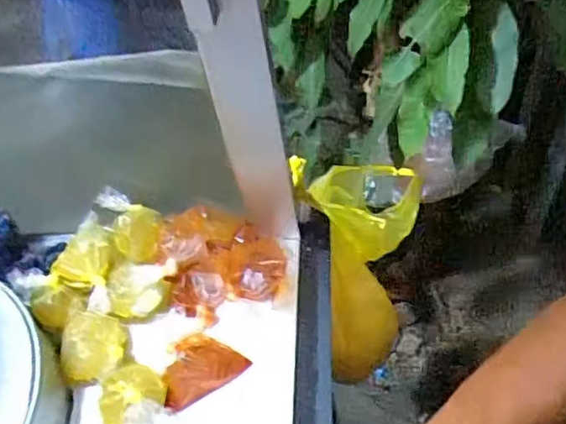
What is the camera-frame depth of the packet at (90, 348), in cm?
56.8
